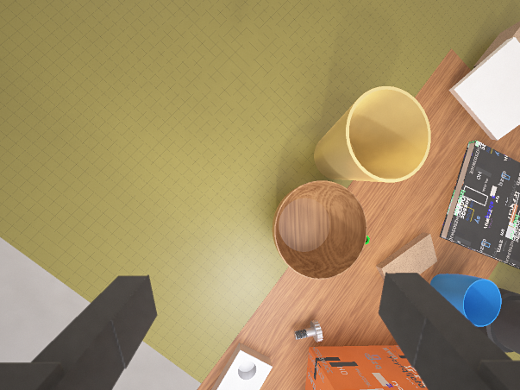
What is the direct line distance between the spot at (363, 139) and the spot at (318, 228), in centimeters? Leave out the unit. 12.6
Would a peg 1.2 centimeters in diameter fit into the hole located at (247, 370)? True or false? true
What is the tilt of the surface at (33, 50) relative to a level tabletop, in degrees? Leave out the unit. 0
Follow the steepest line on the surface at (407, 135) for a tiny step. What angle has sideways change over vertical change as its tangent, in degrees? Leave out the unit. 8
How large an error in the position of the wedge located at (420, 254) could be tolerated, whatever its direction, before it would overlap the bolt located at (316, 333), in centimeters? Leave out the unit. 11.1
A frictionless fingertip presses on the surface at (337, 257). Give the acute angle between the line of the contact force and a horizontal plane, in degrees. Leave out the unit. 16
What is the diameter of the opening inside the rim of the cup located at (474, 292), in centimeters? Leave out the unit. 5.7
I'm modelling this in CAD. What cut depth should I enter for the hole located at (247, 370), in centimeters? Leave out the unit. 1.2
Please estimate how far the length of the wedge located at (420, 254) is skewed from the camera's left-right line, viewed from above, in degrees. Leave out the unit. 30
